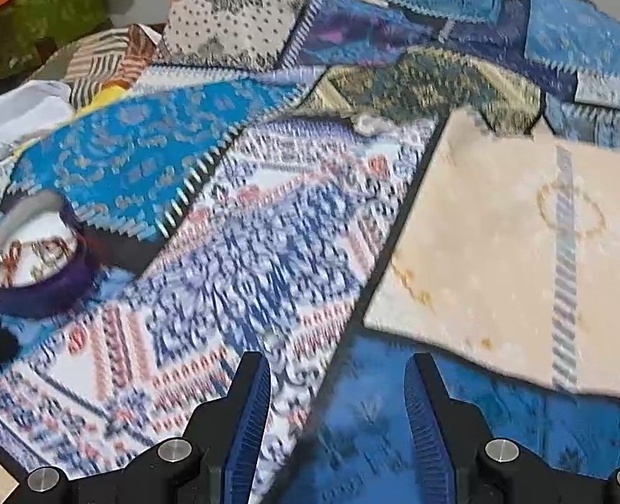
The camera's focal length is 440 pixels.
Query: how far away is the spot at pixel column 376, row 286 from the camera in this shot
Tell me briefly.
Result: Estimated at 21.9 cm.
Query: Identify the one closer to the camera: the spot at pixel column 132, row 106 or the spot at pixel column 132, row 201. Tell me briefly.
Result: The nearer one is the spot at pixel column 132, row 201.
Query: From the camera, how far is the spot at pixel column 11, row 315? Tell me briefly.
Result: Looks like 26.8 cm.
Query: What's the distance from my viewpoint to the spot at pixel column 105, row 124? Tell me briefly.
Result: 39.3 cm.
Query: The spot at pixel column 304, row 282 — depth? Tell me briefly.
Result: Estimated at 22.0 cm.
